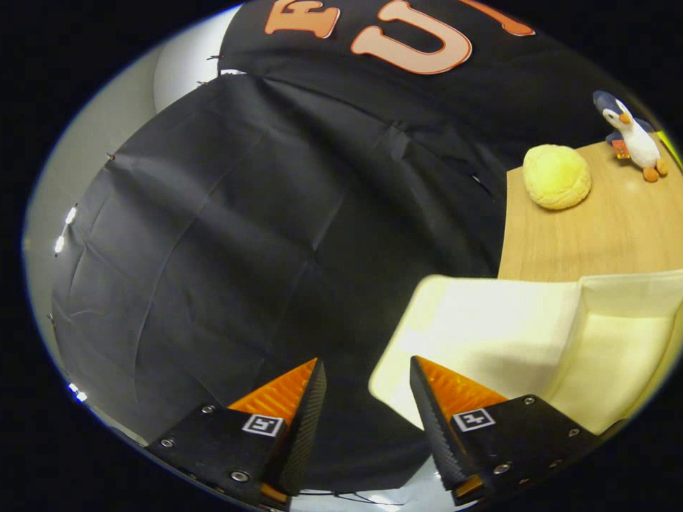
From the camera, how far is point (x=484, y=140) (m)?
0.629
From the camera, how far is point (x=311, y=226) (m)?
0.649
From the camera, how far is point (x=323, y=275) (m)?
0.633
